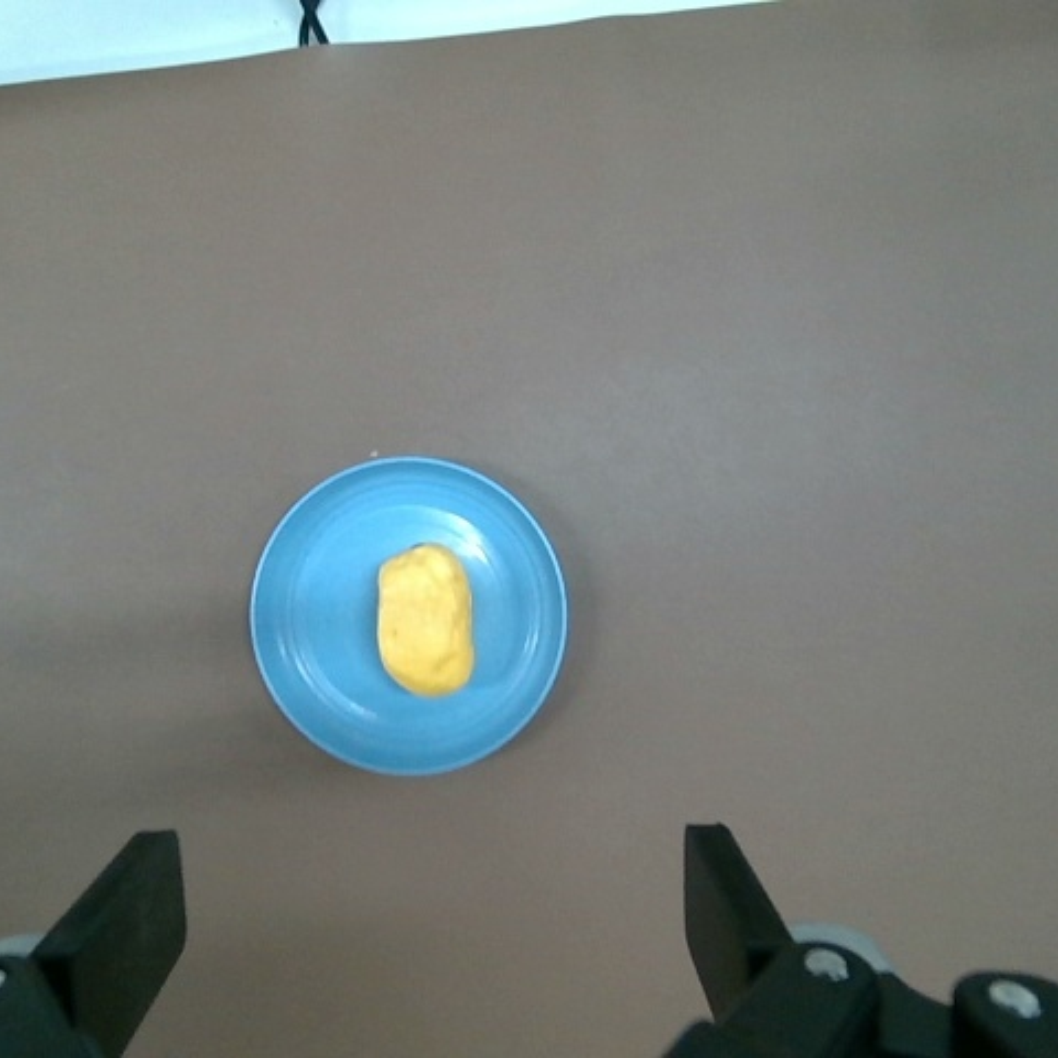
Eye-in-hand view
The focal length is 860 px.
Operator: How long is the potato at [424, 622] in actual size? (in cm) Just the number.
Robot: 9.1
Operator: Depth to the potato at [424, 622], please. (in cm) Just the number.
Robot: 50.1
Operator: The potato at [424, 622]: how wide? (in cm) Just the number.
Robot: 5.6
